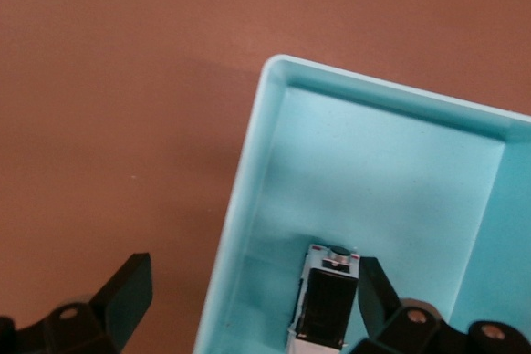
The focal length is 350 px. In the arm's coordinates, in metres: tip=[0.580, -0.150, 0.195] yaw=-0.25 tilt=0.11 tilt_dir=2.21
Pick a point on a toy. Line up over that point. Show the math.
Toy: at (325, 303)
Going straight down, the gripper lands at: (285, 185)
Gap right in the image ~ 0.037 m
Gap up in the image ~ -0.096 m
Image right, in the arm's axes = (cos(yaw), sin(yaw)) = (cos(-0.25), sin(-0.25)) = (0.969, -0.247)
Image up, in the arm's axes = (-sin(yaw), cos(yaw)) = (0.247, 0.969)
Move = gap right * image right + gap up * image up = 0.037 * (0.969, -0.247) + (-0.096) * (0.247, 0.969) = (0.012, -0.102) m
Target = tip + move = (0.580, -0.150) + (0.012, -0.102) = (0.592, -0.252) m
Length of the move = sqrt(0.012**2 + (-0.102)**2) = 0.103 m
Lined up before moving (within 0.02 m)? 0.103 >= 0.02, so no
